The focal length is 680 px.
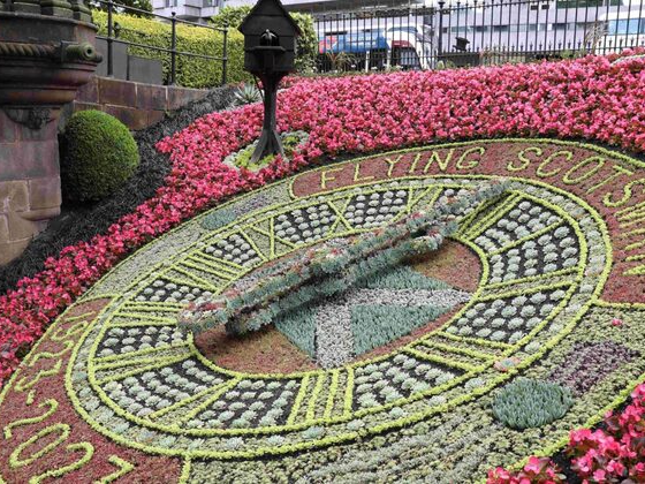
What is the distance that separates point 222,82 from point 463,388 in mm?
9198

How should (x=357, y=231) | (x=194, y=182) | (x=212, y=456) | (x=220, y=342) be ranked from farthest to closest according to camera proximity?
(x=194, y=182), (x=357, y=231), (x=220, y=342), (x=212, y=456)

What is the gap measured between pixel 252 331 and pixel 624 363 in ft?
8.08

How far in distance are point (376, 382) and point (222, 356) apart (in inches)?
49.0

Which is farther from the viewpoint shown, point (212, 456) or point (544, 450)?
point (212, 456)

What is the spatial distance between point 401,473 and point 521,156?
399cm

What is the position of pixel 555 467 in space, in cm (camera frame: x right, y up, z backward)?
(99, -95, -288)

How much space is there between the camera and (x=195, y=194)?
7.51 metres

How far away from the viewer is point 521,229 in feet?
17.4

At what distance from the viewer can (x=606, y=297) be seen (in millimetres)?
4103

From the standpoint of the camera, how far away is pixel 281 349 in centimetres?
462

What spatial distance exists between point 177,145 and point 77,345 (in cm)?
384

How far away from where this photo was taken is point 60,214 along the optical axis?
7.38m

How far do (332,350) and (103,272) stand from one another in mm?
3073

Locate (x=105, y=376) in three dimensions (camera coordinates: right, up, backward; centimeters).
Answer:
(-154, -95, -482)

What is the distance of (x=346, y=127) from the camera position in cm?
817

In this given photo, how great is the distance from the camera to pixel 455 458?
3228 mm

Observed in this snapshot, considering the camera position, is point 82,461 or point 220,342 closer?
point 82,461

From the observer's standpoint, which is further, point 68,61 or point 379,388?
point 68,61

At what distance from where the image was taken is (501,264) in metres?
4.97

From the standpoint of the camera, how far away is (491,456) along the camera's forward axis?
10.3 ft

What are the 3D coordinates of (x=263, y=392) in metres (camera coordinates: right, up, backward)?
(-0.37, -0.93, -4.19)

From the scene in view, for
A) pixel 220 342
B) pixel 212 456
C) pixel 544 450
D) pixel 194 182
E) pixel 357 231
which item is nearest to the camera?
pixel 544 450
